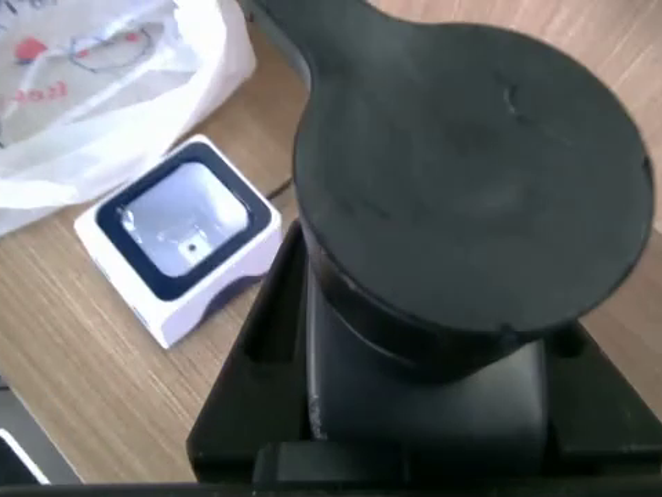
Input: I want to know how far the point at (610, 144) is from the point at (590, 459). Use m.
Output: About 0.048 m
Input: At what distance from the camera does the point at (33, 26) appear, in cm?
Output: About 40.4 cm
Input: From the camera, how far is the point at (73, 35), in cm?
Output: About 41.8 cm
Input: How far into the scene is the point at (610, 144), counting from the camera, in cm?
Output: About 4.9 cm
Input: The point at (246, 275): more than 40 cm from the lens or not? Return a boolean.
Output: False
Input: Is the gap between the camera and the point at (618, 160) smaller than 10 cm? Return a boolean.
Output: True
